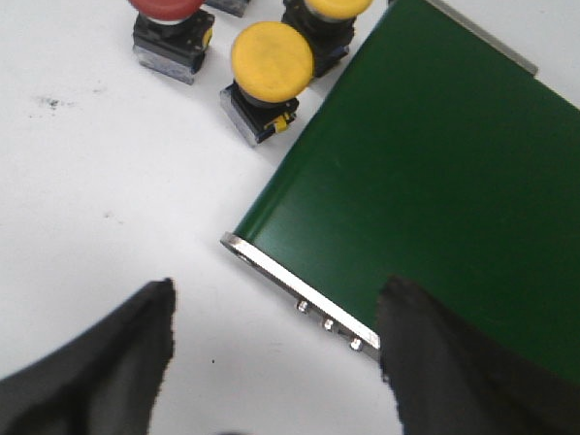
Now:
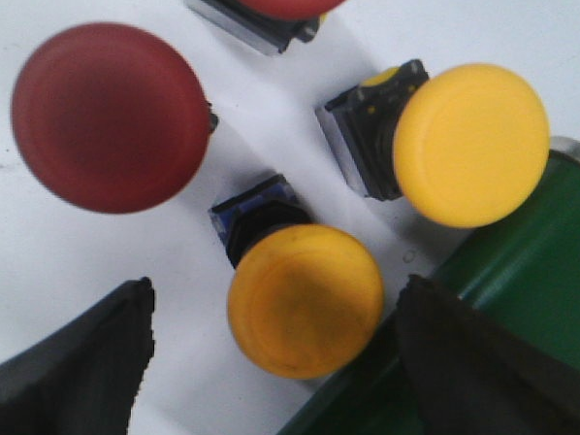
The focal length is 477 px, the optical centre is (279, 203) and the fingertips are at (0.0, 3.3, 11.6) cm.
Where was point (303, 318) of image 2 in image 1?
[269, 60]
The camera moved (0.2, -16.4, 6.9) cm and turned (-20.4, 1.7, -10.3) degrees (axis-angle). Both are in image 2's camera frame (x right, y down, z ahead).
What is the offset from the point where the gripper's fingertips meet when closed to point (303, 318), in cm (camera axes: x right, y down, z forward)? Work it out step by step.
Match in image 1: (269, 60)
Lens distortion: small
With the camera's turn undone = (269, 60) rotated by (20.4, -1.7, 10.3) degrees = (300, -157)
Shift in y = -157 - 318 = -475 px
Pixels from centre = -157 - 203 = -360 px
Depth = (focal length * move down - pixels from centre * move ahead) / shift = (477 * (-16.4) - (-360) * 6.9) / (-475) = (-7822.8 - (-2484)) / (-475) = -5338.8 / (-475) = 11.2 cm
Right of the camera = (x - centre x) * depth / focal length = (303 - 279) * 11.2 / 477 = 0.6 cm
Down from the camera = (y - centre y) * depth / focal length = (318 - 203) * 11.2 / 477 = 2.7 cm
From the fingertips = (right, down, depth) - fingertips = (0.6, 2.7, 11.2) - (0.0, 3.3, 11.6) = (0.6, -0.6, -0.4) cm
Between the fingers? yes
